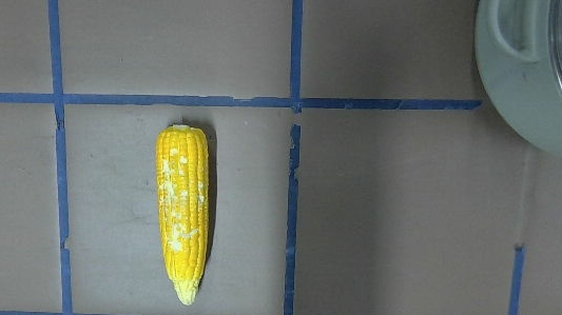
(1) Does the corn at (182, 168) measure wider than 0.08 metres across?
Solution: Nope
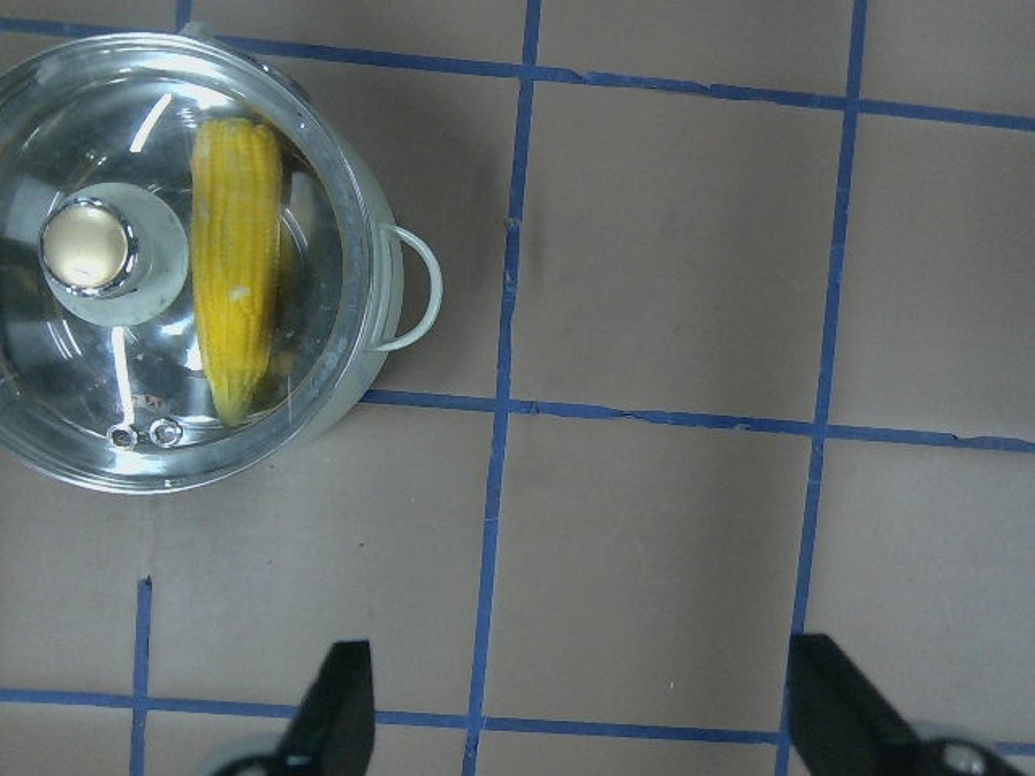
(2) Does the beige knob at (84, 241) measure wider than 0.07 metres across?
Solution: Nope
